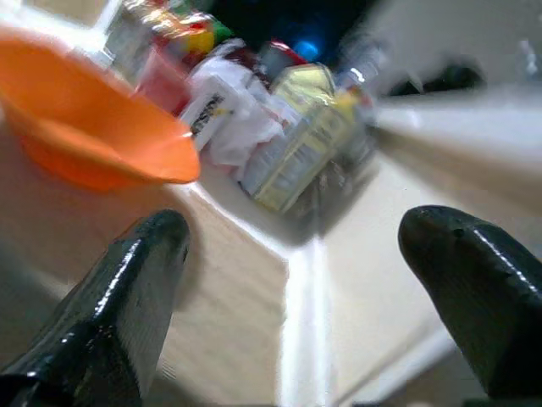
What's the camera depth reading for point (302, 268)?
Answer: 41.2 cm.
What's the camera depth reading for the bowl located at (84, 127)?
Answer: 34.0 cm.
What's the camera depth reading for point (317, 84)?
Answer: 55.6 cm.
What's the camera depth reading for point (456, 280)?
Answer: 7.8 cm.
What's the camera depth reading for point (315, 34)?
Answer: 81.3 cm.
